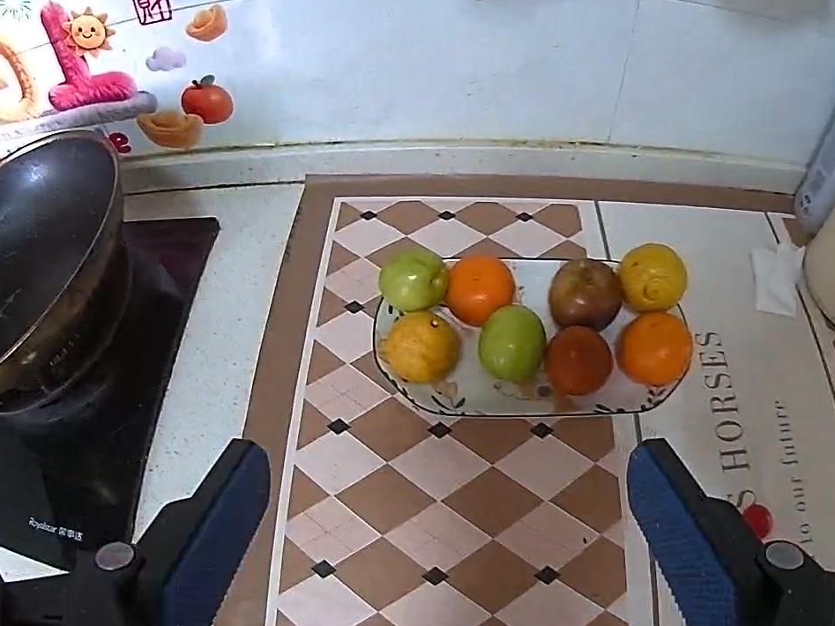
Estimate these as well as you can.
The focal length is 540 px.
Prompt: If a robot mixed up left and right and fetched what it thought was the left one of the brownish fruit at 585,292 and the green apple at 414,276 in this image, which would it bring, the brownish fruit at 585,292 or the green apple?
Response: the brownish fruit

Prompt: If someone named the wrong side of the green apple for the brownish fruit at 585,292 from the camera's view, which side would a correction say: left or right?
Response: right

